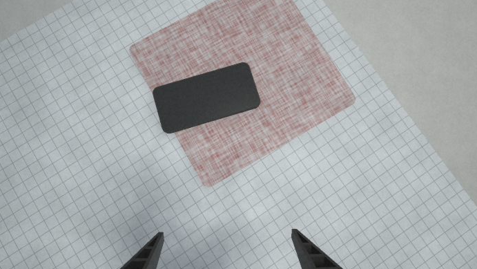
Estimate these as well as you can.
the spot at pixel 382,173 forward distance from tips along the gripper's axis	22cm
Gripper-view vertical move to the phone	up
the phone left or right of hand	left
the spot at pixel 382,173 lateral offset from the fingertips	right by 24cm
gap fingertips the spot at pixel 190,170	23cm
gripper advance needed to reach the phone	25cm
